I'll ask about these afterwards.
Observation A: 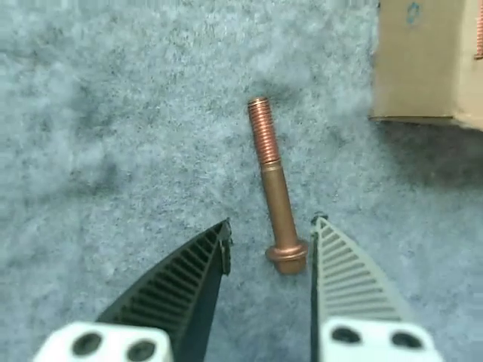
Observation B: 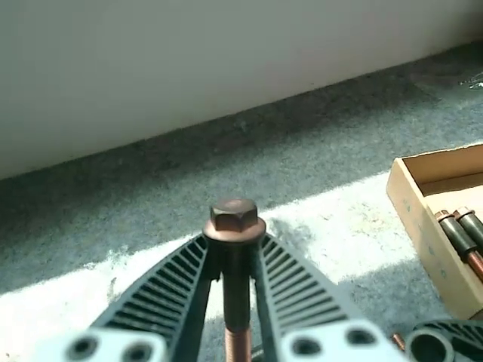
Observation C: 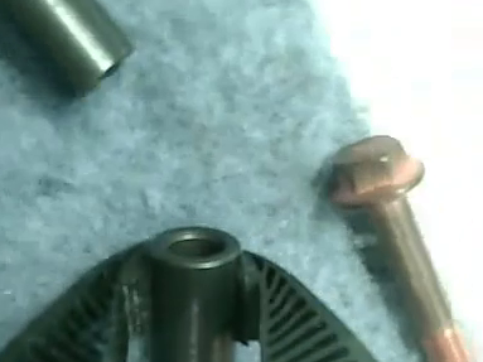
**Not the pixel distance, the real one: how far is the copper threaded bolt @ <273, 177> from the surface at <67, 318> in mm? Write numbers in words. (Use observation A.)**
One hundred five millimetres

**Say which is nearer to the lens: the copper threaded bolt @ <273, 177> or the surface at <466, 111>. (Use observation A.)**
The surface at <466, 111>

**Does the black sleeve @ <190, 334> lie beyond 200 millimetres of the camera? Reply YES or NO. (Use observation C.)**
NO

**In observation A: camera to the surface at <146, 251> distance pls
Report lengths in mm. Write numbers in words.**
One hundred forty-six millimetres

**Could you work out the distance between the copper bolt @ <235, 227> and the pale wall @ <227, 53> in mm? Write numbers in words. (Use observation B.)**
Three hundred seventy-two millimetres

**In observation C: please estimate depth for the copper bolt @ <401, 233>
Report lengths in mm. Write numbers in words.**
One hundred twenty-seven millimetres

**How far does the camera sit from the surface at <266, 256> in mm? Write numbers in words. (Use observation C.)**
One hundred thirty-two millimetres

